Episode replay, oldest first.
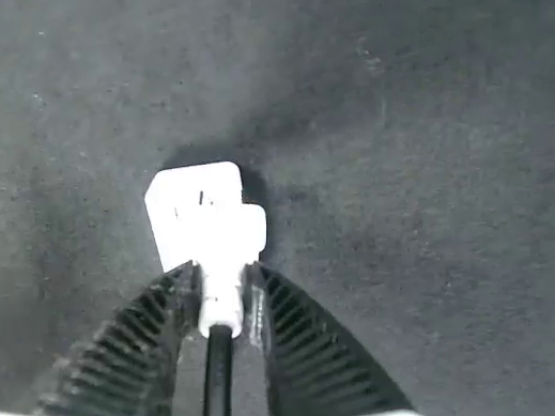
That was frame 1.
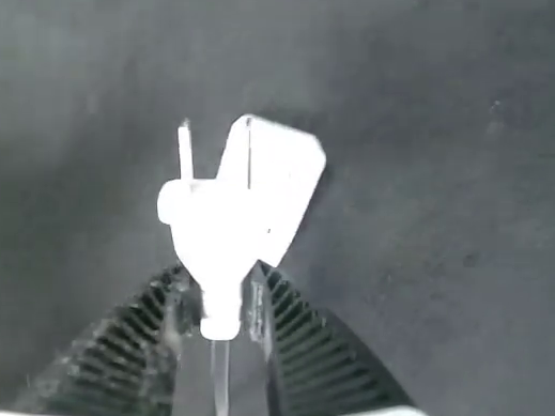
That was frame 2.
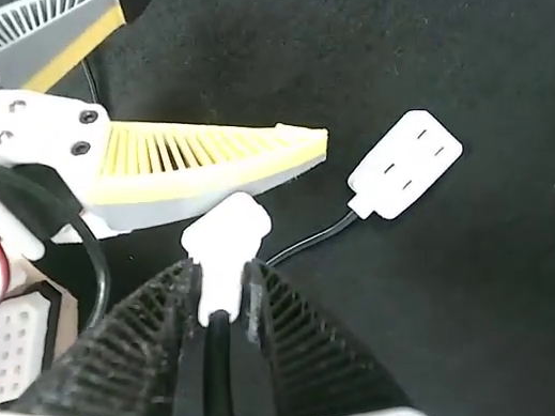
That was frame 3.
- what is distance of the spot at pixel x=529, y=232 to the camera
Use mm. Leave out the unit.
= 261
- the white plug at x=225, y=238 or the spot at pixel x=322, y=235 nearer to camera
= white plug at x=225, y=238
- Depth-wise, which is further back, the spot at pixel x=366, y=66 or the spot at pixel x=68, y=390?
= spot at pixel x=366, y=66
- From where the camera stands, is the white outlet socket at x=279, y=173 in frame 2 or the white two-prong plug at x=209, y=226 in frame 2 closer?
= white two-prong plug
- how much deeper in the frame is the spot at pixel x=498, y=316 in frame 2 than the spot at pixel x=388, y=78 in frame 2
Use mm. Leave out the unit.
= 47
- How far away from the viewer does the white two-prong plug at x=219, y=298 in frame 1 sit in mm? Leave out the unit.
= 128
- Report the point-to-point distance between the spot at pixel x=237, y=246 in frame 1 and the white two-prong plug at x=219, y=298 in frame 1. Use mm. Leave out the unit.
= 17
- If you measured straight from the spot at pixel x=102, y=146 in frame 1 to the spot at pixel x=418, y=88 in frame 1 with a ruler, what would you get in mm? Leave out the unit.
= 104
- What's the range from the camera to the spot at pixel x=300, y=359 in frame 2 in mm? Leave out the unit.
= 95
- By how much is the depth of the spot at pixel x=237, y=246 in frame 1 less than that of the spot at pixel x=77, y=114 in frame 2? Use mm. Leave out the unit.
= 24
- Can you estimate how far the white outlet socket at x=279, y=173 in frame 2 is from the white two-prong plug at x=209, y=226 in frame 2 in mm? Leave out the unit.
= 38
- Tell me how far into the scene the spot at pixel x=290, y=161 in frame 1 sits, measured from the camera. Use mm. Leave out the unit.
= 165
